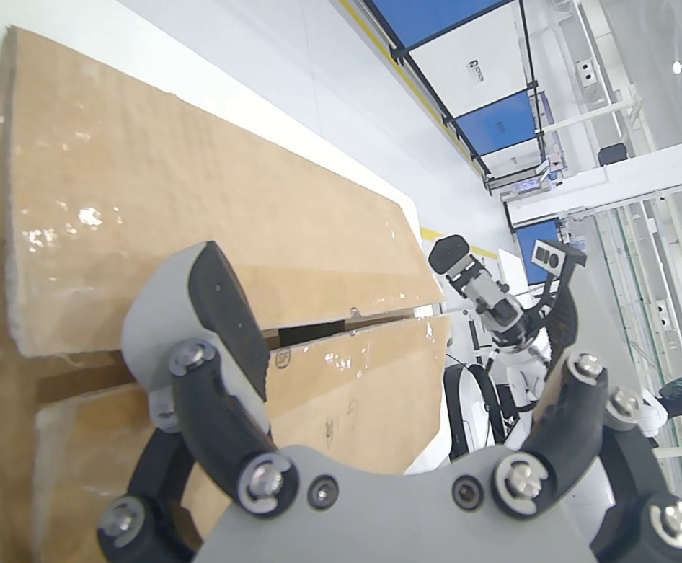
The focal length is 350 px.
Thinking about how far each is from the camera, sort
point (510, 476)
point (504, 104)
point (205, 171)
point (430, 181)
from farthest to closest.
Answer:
point (504, 104), point (430, 181), point (205, 171), point (510, 476)

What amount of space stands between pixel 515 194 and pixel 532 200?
0.984ft

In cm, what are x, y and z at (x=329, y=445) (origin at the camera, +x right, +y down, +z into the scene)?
(-0.6, 8.9, 19.7)

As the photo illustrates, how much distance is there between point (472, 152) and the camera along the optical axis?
4.64 meters

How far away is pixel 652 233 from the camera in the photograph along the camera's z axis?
4.92 meters

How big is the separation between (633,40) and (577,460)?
7.41 meters

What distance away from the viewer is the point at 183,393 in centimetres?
7.8

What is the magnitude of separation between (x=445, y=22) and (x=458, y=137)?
191.2 centimetres

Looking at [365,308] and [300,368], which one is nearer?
[300,368]

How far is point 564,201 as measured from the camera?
492.9 cm

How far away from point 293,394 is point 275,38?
1.86 meters

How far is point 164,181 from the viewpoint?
0.464 ft

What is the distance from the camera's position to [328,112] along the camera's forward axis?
6.060ft

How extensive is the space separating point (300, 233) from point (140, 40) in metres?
0.30

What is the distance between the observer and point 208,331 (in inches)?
3.49

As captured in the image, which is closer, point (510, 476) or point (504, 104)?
point (510, 476)

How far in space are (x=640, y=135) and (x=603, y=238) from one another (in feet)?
5.93

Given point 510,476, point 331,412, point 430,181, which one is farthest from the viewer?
point 430,181

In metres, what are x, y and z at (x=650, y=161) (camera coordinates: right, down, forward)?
(4.480, -1.720, 4.151)

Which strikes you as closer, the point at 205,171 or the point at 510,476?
the point at 510,476

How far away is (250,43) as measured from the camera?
1.43 metres

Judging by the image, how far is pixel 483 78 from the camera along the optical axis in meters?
3.14

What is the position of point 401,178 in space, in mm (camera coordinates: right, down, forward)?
(449, -775, 2509)
